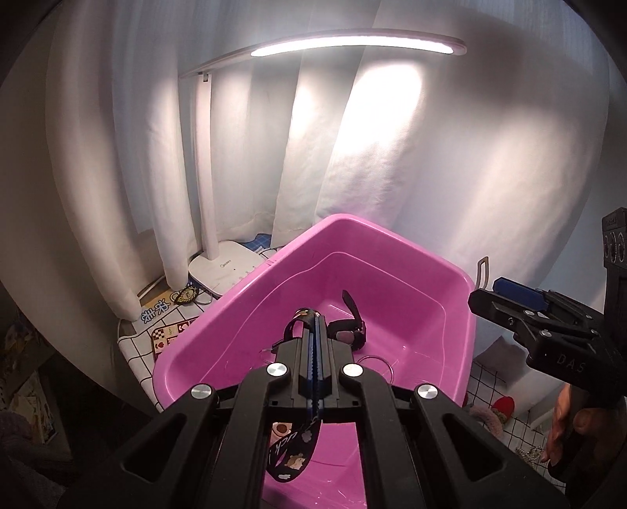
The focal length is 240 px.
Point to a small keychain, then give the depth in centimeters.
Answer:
(183, 295), 43.8 centimeters

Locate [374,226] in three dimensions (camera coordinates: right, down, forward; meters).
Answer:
(0.093, -0.056, 0.365)

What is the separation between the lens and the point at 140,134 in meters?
0.245

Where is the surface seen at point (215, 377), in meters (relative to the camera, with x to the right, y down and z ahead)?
(-0.115, 0.136, 0.243)

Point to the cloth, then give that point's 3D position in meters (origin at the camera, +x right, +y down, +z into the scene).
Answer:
[137, 348], at (-0.318, 0.156, 0.328)

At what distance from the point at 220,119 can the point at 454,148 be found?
14.70 inches

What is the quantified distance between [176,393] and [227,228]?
408 mm

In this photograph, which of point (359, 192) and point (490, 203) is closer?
point (490, 203)

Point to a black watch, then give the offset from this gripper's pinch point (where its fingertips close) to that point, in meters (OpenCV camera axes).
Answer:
(348,333), offset (0.059, 0.086, 0.262)

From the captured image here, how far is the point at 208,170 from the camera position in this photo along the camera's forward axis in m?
0.375

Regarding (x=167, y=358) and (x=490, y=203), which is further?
(x=490, y=203)

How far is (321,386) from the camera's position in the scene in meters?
0.076

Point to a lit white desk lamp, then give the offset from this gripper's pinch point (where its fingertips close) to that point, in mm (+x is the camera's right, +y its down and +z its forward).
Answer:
(205, 195), offset (-199, -156, 269)

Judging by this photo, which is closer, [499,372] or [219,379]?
[219,379]

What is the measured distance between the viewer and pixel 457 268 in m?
0.317

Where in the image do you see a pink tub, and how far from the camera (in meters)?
(220, 333), 0.228 meters

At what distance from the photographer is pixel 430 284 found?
0.348m

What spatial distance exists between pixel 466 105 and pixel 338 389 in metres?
0.368

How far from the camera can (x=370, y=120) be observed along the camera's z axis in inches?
10.91

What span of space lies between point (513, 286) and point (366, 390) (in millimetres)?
192

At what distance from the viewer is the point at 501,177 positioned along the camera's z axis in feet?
0.762

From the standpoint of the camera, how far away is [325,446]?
27.7 centimetres

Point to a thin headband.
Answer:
(482,269)
